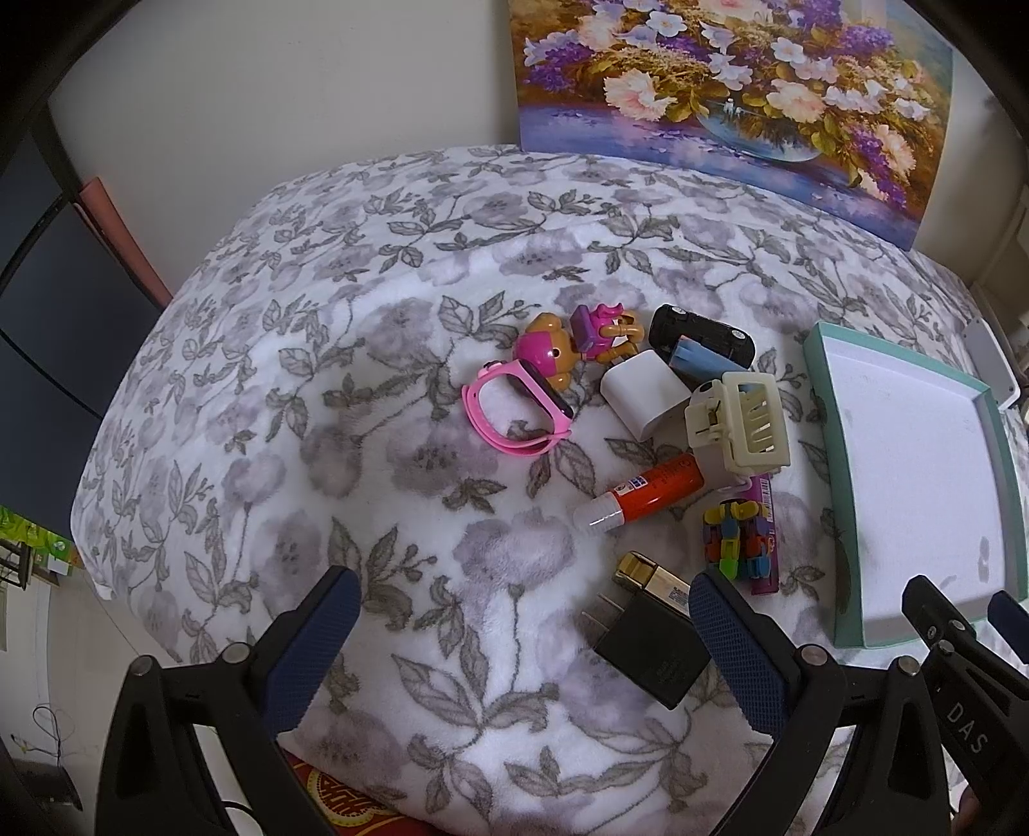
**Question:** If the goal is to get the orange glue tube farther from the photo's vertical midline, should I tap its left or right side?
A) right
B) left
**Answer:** B)

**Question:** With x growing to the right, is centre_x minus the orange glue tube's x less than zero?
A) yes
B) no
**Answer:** A)

